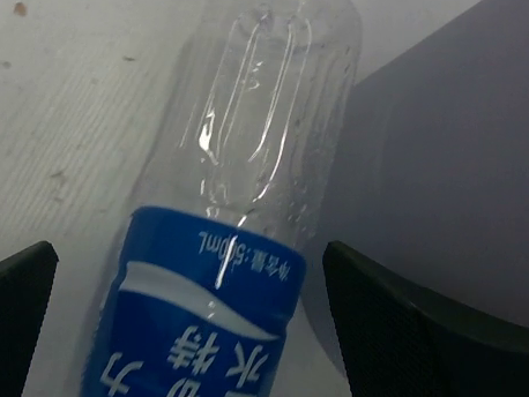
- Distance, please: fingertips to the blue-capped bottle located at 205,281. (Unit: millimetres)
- 20 mm
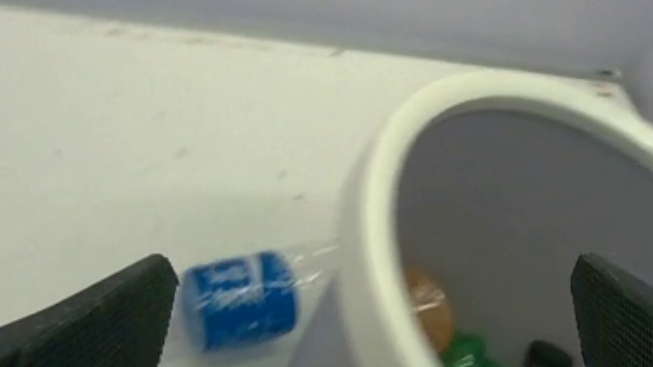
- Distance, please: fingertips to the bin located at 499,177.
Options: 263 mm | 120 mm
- 263 mm
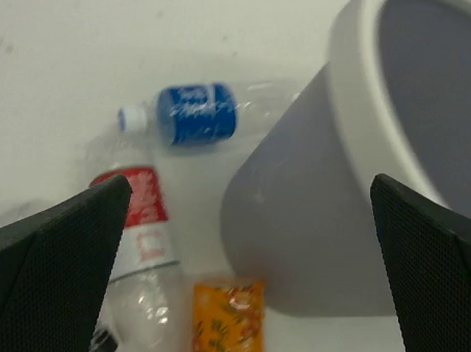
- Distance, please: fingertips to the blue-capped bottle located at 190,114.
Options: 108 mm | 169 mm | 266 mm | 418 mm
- 266 mm
